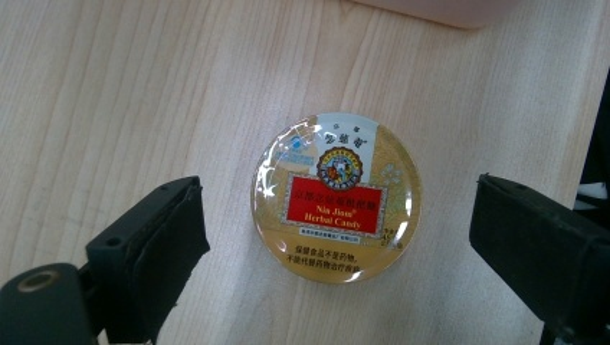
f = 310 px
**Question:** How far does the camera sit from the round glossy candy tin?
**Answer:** 12.7 cm

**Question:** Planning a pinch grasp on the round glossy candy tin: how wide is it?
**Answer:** 6.8 cm

